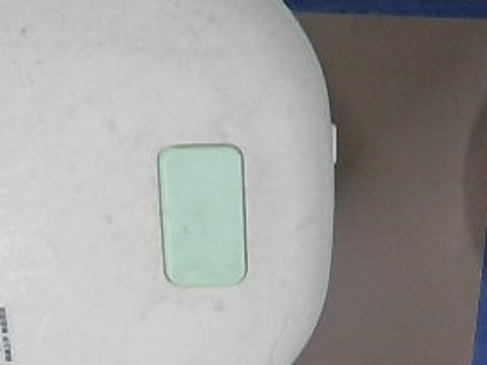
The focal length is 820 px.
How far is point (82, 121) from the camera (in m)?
0.249
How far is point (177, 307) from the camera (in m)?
0.260
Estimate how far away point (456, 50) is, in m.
0.419
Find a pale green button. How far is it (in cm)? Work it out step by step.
Pixel: (199, 174)
Opposite edges: (200, 145), (204, 285)
Apparent size = √((204 - 200)² + (285 - 145)²) = 140 px
Real size ≈ 4.4 cm
Distance = focal length × real size / apparent size = 820 × 4.4 / 140 = 25.8 cm
